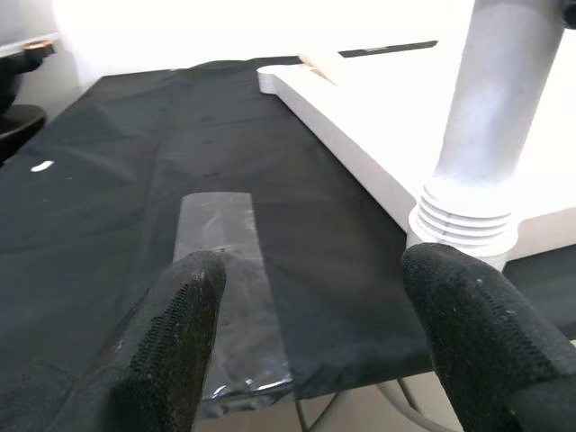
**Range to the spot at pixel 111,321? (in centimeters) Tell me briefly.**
The depth of the spot at pixel 111,321 is 21.1 cm.

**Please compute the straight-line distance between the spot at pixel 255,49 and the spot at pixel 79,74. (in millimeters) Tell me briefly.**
From the spot at pixel 255,49 to the spot at pixel 79,74 it is 363 mm.

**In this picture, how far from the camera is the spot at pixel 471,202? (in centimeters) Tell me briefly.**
The camera is separated from the spot at pixel 471,202 by 18.2 cm.

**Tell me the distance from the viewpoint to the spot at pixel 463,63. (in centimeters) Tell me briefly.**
Measured from the camera, the spot at pixel 463,63 is 15.6 cm away.

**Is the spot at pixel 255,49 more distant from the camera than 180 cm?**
no

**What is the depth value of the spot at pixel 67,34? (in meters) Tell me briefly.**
From the viewpoint of this photo, the spot at pixel 67,34 is 0.666 m away.

